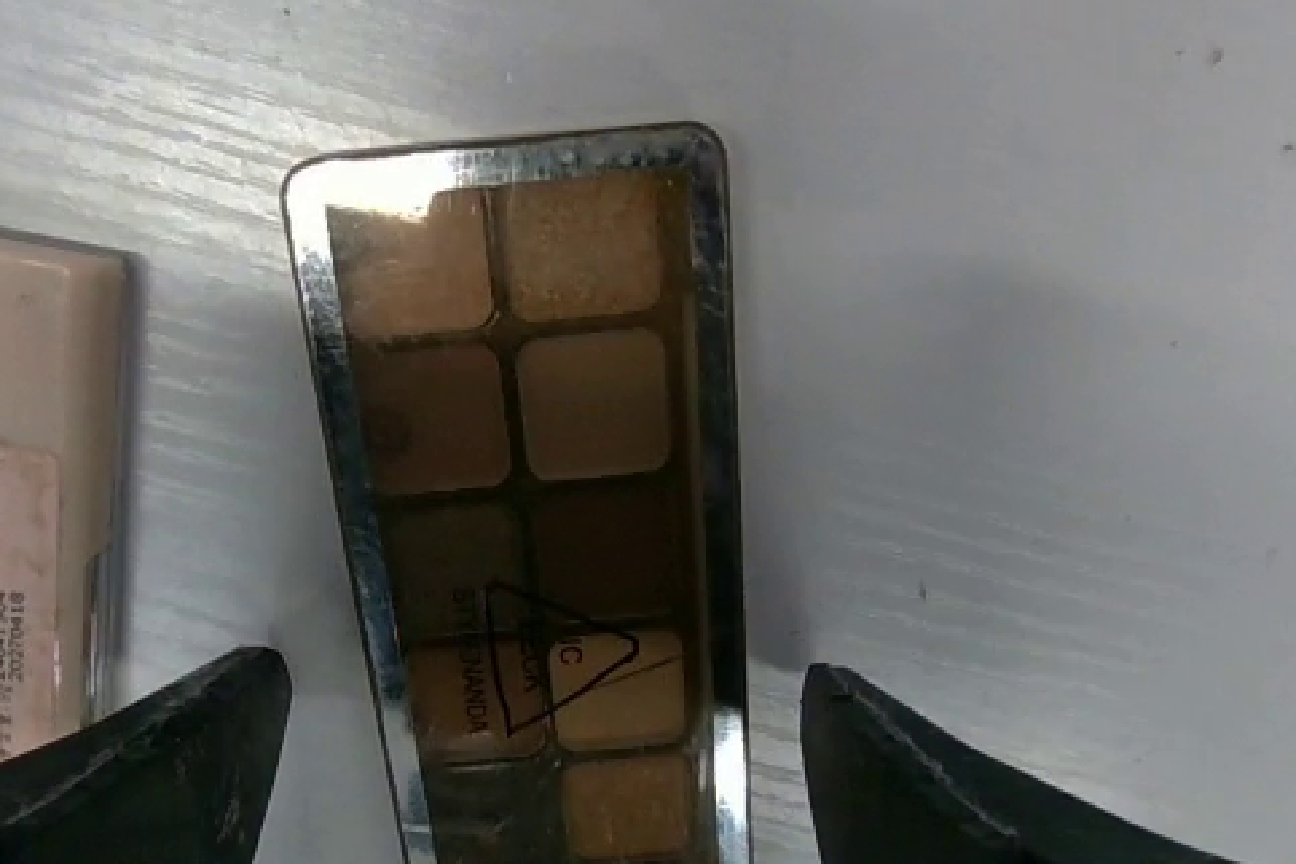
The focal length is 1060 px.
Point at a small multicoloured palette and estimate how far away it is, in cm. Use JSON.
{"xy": [516, 301], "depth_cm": 13.1}
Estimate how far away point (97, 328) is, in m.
0.130
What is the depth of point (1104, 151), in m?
0.131
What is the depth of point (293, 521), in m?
0.146
